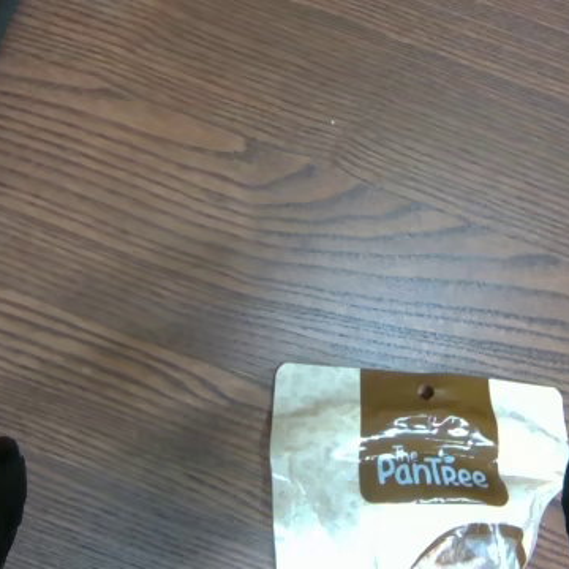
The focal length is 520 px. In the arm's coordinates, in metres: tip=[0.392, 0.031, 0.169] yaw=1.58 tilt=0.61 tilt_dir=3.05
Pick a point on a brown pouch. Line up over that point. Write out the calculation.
Brown pouch: at (419, 457)
Going straight down, the gripper lands at: (258, 399)
Error right in the picture ≈ 0.077 m
Error up in the picture ≈ -0.026 m
Picture right, in the arm's axes = (cos(yaw), sin(yaw)) = (cos(1.58), sin(1.58)) = (-0.009, 1.000)
Picture up, in the arm's axes = (-sin(yaw), cos(yaw)) = (-1.000, -0.009)
Move = error right × picture right + error up × picture up = 0.077 × (-0.009, 1.000) + (-0.026) × (-1.000, -0.009) = (0.025, 0.077) m
Target = tip + move = (0.392, 0.031) + (0.025, 0.077) = (0.417, 0.108) m
Distance to move = √(0.025² + 0.077²) = 0.081 m
Already lined up (within 0.02 m)? 0.081 ≥ 0.02, so no
